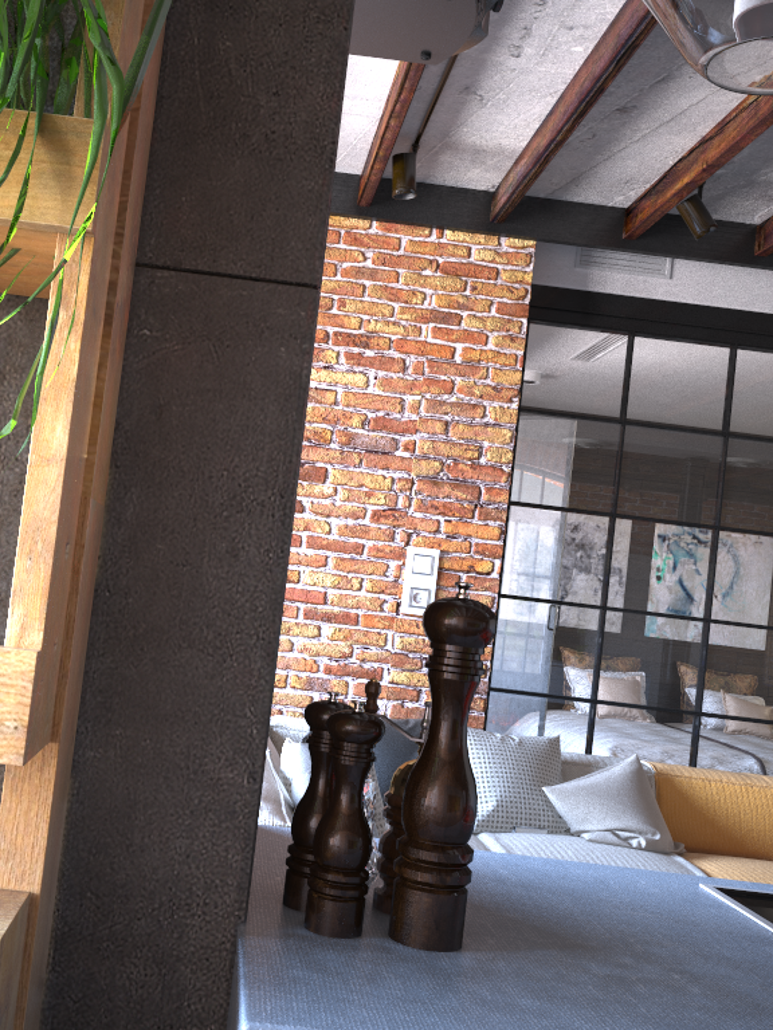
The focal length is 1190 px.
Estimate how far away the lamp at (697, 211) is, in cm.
418.9
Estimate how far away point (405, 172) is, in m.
4.119
